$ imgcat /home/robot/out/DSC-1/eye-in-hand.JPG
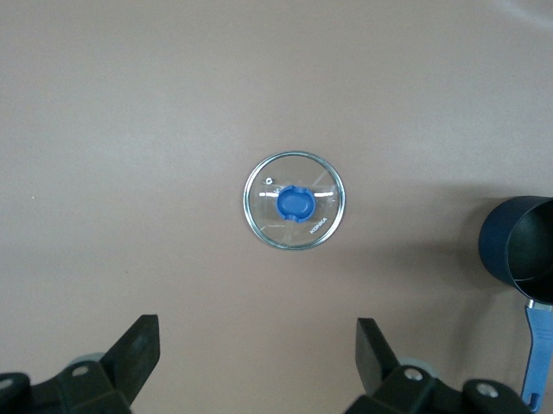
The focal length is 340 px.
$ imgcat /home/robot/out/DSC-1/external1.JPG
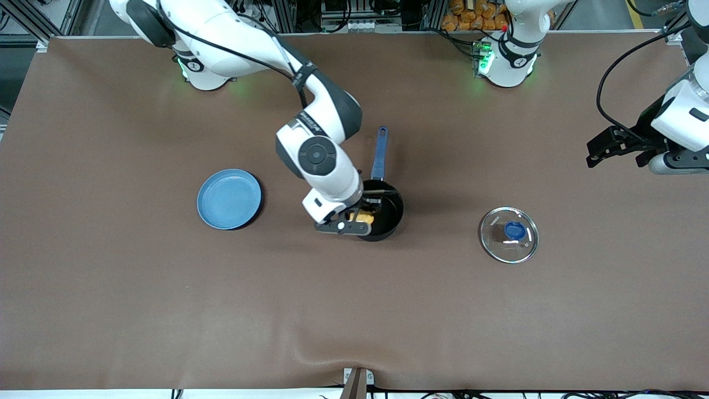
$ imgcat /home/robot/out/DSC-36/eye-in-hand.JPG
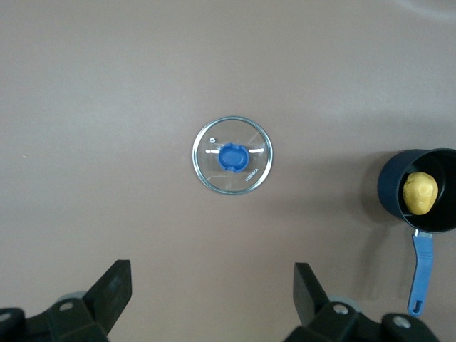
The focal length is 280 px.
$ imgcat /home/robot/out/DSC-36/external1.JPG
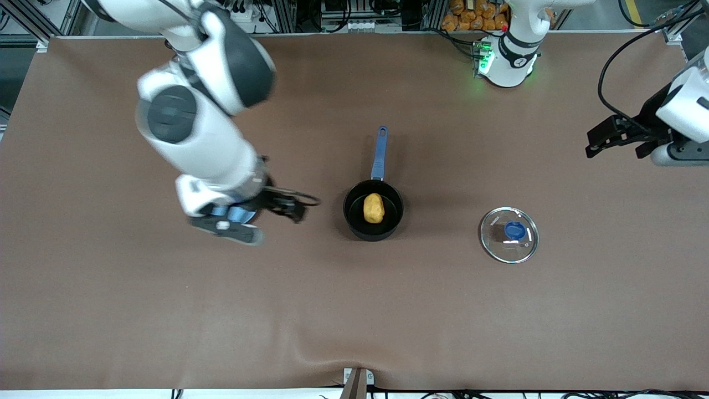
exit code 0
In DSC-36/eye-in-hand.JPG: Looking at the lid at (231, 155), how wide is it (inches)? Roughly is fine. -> 7
